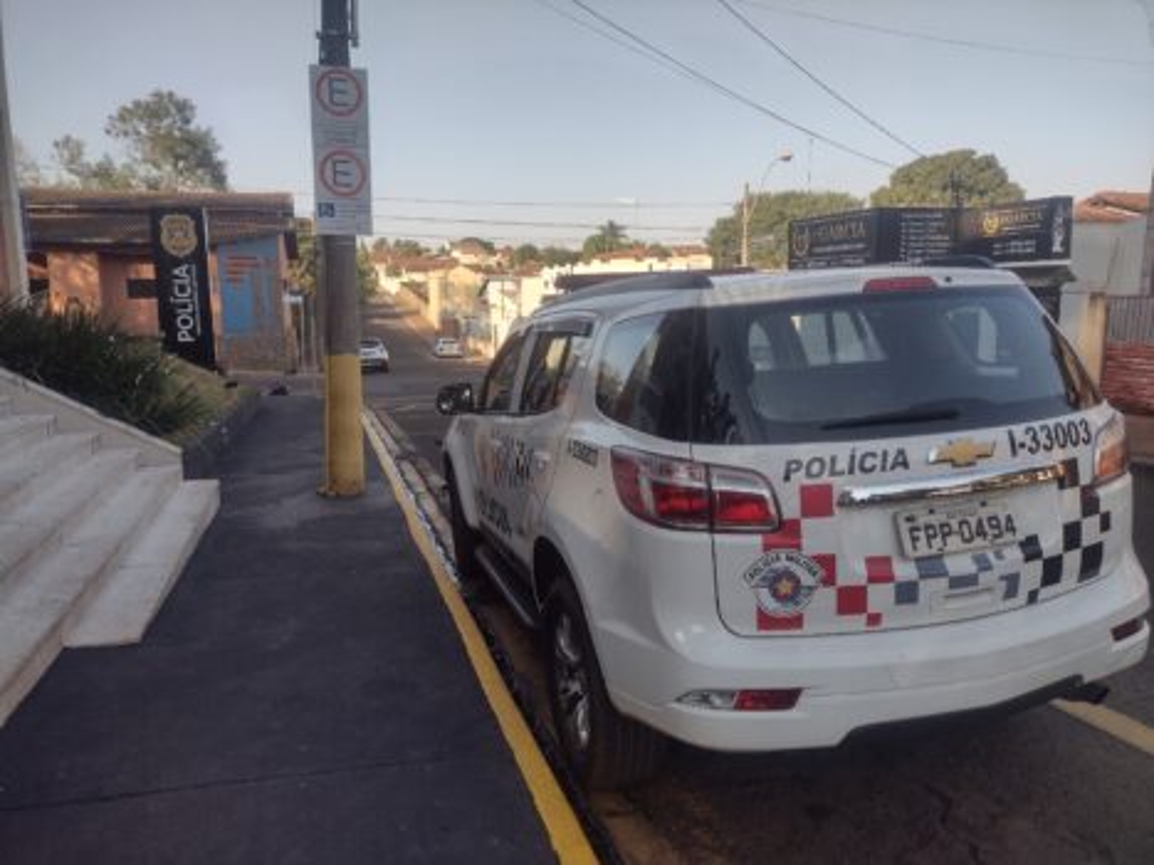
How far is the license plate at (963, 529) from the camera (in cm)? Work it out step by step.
Opposite edges: (897, 534), (1016, 518)
Actual size: about 34.7 cm
Apparent size = sqrt((1016 - 897)^2 + (534 - 518)^2) = 120 px
Focal length: about 900 px
Distance from the camera = focal length * actual size / apparent size = 900 * 34.7 / 120 = 260.3 cm
